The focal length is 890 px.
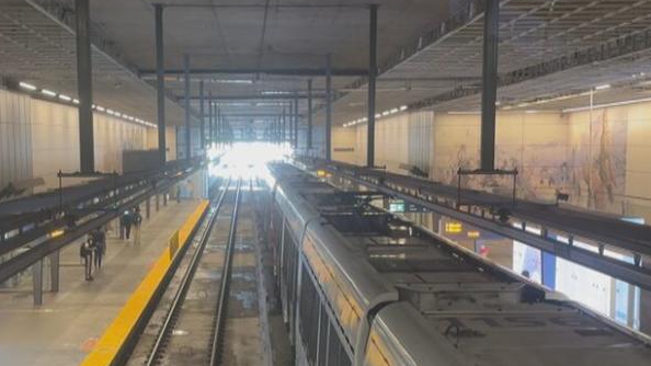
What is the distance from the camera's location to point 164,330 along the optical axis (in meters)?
17.8

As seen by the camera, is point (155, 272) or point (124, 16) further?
point (155, 272)

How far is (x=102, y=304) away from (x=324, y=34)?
8.10m

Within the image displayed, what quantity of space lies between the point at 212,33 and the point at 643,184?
1566 cm

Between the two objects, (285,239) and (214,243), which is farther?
(214,243)

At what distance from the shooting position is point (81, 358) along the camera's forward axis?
1539 centimetres

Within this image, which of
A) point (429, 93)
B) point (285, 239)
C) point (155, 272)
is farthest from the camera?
point (429, 93)

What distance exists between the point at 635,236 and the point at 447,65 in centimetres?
1659

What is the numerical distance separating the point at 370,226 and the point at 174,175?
9.18 meters

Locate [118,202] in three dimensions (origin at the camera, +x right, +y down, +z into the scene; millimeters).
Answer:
(-2696, 251, 11498)

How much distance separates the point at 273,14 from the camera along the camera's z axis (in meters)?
17.6

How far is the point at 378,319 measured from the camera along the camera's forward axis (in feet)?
15.3

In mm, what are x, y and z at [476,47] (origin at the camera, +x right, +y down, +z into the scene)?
(3148, -2814, 19243)

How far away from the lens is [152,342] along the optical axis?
17.1 meters

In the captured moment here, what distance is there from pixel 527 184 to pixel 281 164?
10020 mm

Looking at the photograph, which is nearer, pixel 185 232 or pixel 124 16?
pixel 124 16

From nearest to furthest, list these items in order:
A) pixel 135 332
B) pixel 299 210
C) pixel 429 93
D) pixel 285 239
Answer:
1. pixel 299 210
2. pixel 285 239
3. pixel 135 332
4. pixel 429 93

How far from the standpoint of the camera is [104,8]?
54.8 feet

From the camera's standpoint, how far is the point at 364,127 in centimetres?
5734

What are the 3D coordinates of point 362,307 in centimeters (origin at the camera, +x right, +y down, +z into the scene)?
(21, 72, 513)

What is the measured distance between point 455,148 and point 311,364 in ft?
95.1

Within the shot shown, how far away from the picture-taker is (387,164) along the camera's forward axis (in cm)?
5058

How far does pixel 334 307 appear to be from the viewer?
6.28 metres
